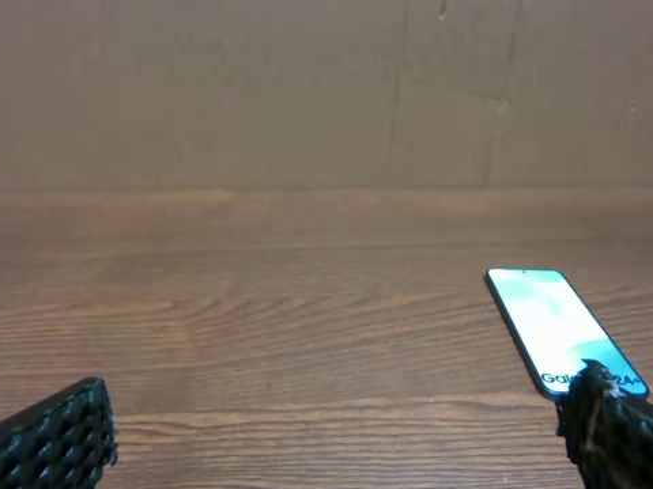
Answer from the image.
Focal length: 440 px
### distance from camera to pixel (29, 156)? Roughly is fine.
57cm from the camera.

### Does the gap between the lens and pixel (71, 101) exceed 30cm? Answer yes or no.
yes

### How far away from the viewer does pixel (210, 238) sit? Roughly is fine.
Its depth is about 49cm.

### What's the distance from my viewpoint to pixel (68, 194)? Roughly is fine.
Somewhere near 58cm.

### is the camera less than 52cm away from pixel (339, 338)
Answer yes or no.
yes

